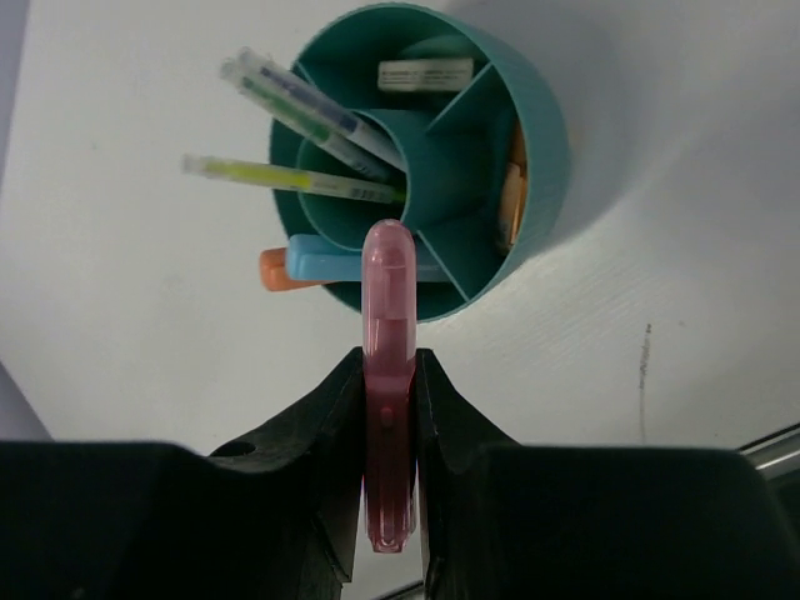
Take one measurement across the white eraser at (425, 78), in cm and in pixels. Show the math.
True size ≈ 1.5 cm
Edges: (425, 59), (425, 91)
Apparent size = 91 - 59 = 32 px
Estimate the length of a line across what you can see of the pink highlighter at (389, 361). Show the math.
True size ≈ 8.0 cm
Edges: (389, 220), (389, 551)
Apparent size = 551 - 220 = 331 px
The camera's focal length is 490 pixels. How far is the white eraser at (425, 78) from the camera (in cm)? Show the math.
Distance from the camera = focal length × true size / apparent size = 490 × 1.5 / 32 = 23.0 cm
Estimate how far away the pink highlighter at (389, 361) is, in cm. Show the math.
Distance from the camera = focal length × true size / apparent size = 490 × 8.0 / 331 = 11.8 cm
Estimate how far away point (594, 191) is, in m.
0.276
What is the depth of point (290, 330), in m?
0.438
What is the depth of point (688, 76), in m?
0.239
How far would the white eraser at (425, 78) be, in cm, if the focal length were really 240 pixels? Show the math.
Distance from the camera = focal length × true size / apparent size = 240 × 1.5 / 32 = 11.2 cm
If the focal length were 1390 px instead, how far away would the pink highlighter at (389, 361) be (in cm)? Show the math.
Distance from the camera = focal length × true size / apparent size = 1390 × 8.0 / 331 = 33.6 cm
